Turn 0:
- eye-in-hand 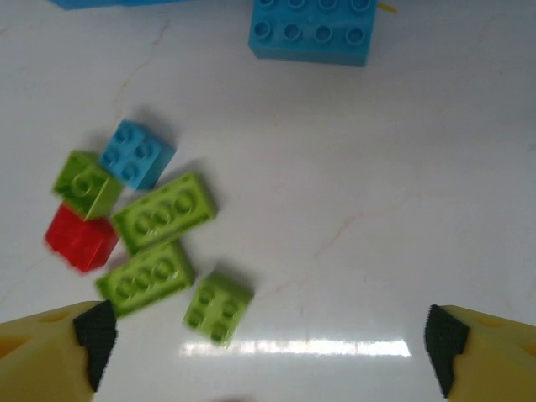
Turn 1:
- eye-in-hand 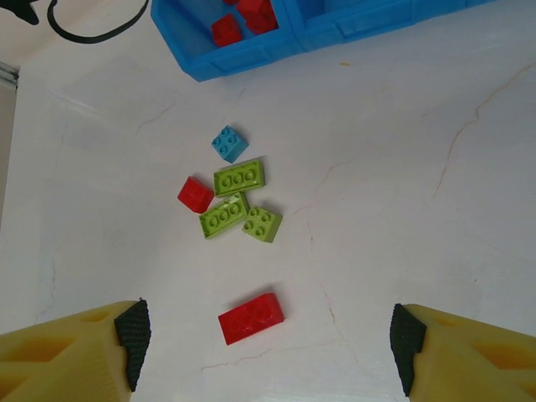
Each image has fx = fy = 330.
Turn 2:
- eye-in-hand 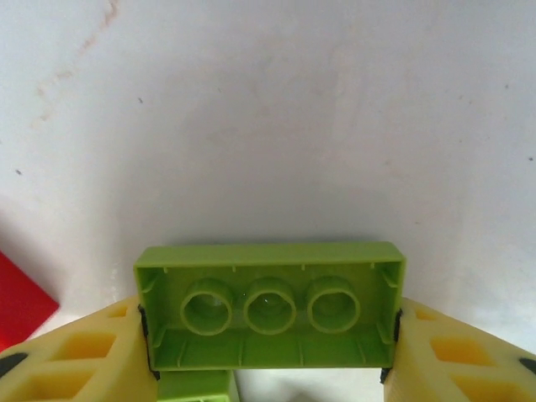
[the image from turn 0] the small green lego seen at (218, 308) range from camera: 19.5cm
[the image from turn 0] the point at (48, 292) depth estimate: 24.3cm
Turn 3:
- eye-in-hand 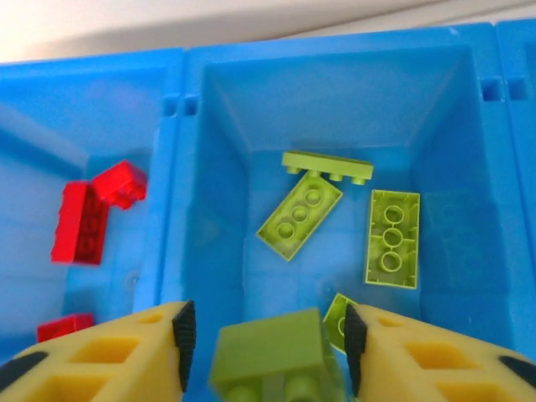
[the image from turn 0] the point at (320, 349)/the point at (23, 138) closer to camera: The point at (320, 349)
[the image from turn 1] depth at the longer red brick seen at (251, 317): 33.8cm
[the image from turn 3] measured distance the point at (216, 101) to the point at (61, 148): 15.3cm
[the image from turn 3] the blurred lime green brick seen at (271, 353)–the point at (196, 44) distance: 31.0cm
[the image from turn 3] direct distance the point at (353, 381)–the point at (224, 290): 12.4cm
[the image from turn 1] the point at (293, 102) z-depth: 38.6cm
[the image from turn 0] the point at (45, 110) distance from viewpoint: 23.0cm
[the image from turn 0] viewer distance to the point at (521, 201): 17.3cm
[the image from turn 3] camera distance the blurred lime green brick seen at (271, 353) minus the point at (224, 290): -11.3cm
